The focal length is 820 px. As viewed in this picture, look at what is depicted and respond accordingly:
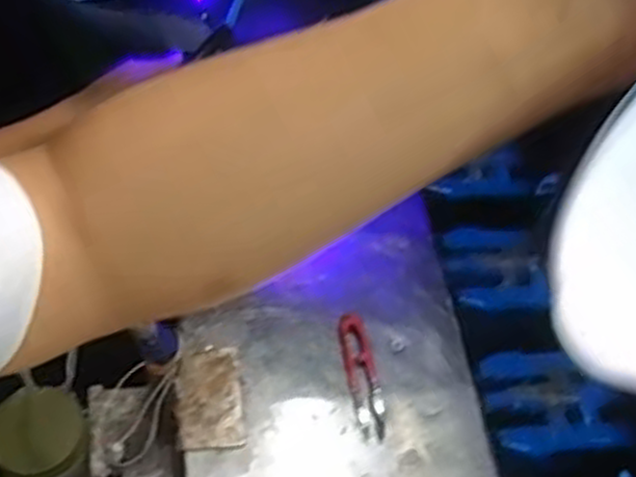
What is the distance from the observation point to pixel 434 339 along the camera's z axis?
2.273ft

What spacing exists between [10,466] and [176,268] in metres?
0.396

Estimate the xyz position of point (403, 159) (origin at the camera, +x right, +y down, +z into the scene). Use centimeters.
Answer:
(3.2, -2.9, 30.4)

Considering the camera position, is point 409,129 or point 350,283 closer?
point 409,129

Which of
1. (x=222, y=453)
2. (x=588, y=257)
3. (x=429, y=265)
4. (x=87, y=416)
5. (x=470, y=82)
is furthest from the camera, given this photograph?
(x=429, y=265)

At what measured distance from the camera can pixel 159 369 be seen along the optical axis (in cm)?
63.7

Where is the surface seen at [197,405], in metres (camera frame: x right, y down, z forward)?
(-0.092, 0.128, 0.623)

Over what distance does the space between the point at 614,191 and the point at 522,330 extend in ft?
1.927

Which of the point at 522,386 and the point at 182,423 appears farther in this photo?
the point at 522,386

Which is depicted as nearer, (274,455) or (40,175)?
(40,175)

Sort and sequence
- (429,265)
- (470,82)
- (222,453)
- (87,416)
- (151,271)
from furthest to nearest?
1. (429,265)
2. (87,416)
3. (222,453)
4. (151,271)
5. (470,82)

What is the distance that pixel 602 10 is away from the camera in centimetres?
26.4

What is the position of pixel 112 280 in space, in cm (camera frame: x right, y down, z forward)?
(-8.0, 1.6, 31.7)

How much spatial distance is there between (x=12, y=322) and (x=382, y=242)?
18.56 inches

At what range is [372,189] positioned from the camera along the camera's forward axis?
1.024ft

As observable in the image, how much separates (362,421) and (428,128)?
383 millimetres

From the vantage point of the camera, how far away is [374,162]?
0.306 m

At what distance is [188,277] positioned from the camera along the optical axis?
0.321m

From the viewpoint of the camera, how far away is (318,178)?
1.017ft

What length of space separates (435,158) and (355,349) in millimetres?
387

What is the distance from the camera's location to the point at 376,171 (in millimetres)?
308

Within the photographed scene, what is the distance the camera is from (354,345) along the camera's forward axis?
673mm

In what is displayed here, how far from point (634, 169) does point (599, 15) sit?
0.054 metres
